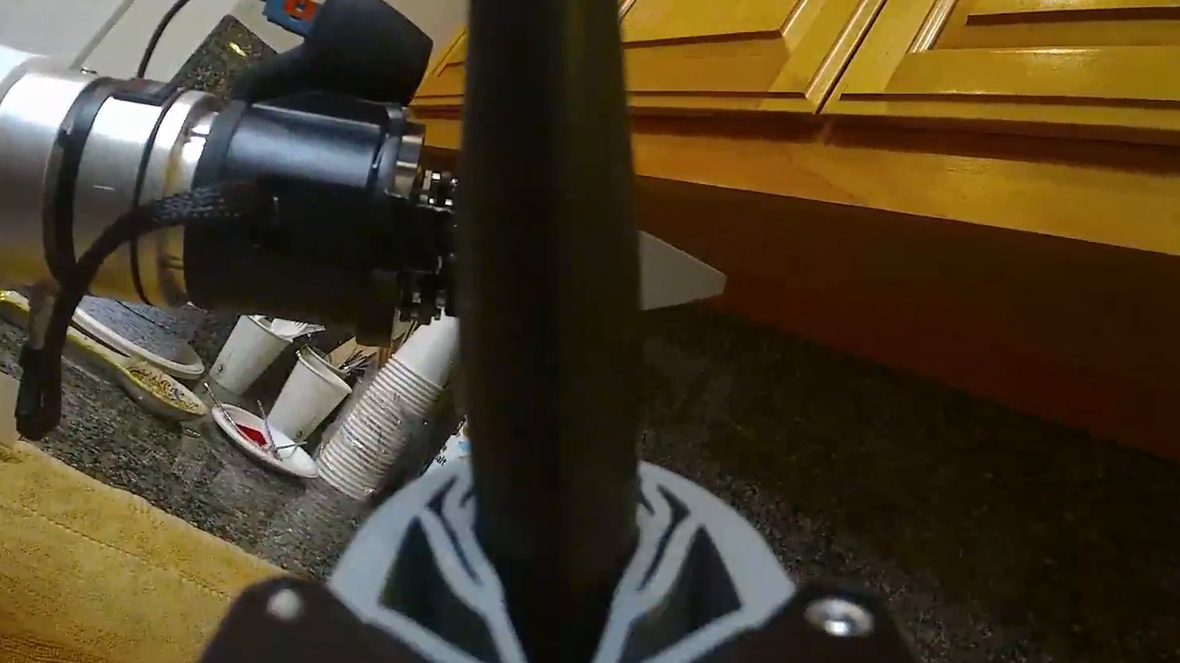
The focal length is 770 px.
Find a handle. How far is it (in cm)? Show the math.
Pixel: (541, 13)
Opposite edges: (458, 167), (632, 162)
Size in the image = √((632 - 458)² + (167 - 162)²) = 174 px
Physical size ≈ 1.9 cm
Depth = focal length · physical size / size in the image = 770 · 1.9 / 174 = 8.4 cm
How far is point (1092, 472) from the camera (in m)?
0.537
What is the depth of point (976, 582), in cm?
55.0
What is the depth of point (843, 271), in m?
0.582
